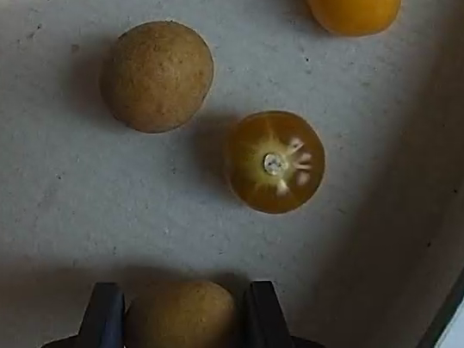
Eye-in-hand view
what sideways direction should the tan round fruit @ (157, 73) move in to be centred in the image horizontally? right
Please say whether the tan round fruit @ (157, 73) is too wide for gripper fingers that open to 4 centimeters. No
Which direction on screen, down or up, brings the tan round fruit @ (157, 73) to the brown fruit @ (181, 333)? down
